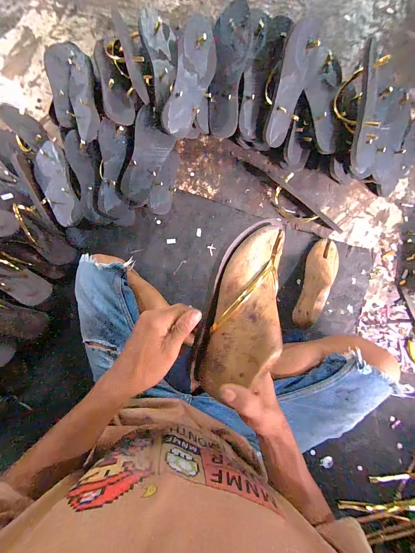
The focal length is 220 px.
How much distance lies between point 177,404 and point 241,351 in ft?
0.707

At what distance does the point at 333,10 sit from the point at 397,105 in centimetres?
53.2

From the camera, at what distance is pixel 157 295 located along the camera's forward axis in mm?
563

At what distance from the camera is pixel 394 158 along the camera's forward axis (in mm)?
594

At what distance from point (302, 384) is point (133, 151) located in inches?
26.02

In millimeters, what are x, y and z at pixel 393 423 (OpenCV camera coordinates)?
(473, 374, 568)

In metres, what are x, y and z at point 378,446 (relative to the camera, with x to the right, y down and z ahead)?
(0.440, 0.436, 0.575)

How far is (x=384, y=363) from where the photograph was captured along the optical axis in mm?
407

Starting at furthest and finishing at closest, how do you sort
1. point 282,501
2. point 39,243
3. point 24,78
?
point 24,78, point 39,243, point 282,501

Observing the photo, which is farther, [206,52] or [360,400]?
[206,52]

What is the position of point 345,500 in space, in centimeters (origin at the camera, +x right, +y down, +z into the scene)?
(33.7, 54.8, 54.6)

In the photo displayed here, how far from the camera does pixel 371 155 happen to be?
1.840 feet

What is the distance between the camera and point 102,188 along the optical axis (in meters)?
0.560

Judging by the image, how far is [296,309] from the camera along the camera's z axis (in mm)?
567

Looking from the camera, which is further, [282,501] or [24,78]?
[24,78]

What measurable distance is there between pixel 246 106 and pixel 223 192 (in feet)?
0.690

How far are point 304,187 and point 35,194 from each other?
72.7 cm

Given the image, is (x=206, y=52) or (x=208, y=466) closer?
(x=208, y=466)

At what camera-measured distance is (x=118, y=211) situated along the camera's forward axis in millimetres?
585

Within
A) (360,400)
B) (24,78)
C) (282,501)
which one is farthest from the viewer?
(24,78)

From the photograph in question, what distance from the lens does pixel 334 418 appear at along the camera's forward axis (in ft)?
1.340

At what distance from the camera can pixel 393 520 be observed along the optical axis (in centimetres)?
52.5

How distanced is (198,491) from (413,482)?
64.8 cm
